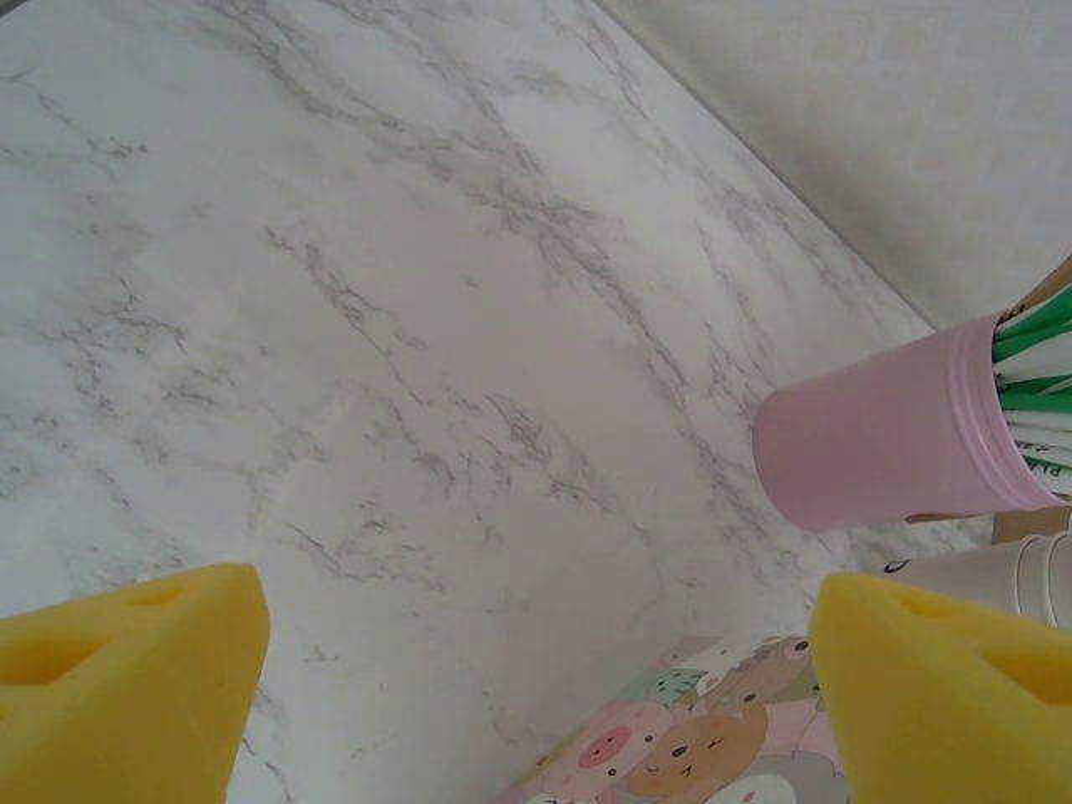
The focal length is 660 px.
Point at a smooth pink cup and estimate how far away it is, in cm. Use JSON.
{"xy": [895, 436], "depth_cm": 36.6}
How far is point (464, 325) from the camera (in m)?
0.37
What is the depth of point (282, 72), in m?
0.35
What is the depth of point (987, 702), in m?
0.06
